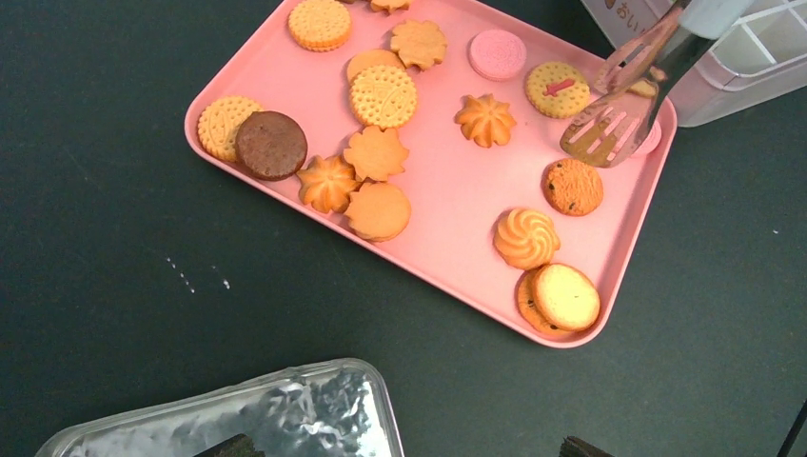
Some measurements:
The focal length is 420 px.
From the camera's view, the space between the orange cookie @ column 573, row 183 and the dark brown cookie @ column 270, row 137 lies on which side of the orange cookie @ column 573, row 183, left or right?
Left.
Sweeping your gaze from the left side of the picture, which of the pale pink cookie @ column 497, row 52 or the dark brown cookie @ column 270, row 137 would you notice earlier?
The dark brown cookie.
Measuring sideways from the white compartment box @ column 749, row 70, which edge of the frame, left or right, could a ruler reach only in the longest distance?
Left.
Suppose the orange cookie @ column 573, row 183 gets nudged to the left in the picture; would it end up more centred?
Yes.
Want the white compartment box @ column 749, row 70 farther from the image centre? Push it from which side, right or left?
Left.
